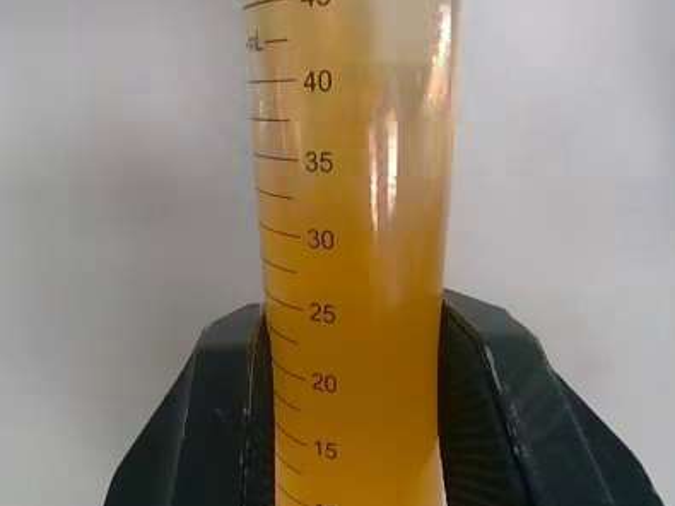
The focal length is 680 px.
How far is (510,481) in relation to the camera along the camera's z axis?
2.53 inches

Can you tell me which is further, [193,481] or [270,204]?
[270,204]

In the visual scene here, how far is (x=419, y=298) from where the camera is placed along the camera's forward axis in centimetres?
8.6

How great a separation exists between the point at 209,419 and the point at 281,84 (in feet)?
0.129

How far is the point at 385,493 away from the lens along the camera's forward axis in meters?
0.093

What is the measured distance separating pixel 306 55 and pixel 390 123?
1.2 cm

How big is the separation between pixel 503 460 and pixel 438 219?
1.26 inches

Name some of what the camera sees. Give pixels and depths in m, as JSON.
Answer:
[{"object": "yellow-orange test tube", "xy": [354, 276], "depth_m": 0.083}]

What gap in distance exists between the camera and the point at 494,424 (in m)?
0.068

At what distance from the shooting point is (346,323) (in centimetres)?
8.5

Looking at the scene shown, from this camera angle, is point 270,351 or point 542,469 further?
point 270,351

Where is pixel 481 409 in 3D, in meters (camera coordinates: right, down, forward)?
(0.015, 0.017, 0.072)

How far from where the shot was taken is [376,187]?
0.264 ft

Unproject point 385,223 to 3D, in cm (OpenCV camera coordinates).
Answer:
(0.6, -0.4, 8.2)

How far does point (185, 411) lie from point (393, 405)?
3.1 cm

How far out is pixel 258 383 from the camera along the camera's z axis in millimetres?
77

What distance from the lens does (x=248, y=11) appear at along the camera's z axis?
0.268 feet
